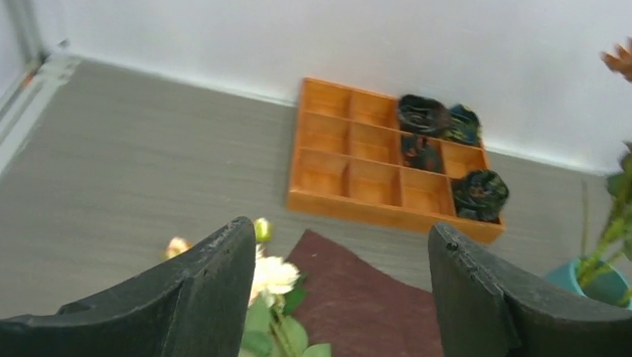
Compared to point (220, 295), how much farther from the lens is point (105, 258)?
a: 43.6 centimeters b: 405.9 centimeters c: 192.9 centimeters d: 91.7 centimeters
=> a
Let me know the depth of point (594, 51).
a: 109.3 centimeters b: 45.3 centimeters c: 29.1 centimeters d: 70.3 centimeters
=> d
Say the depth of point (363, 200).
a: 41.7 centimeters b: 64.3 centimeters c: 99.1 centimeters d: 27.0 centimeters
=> b
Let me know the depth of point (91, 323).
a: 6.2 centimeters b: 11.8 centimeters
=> a
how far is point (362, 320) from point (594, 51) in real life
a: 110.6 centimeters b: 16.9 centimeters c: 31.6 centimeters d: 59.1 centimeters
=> d
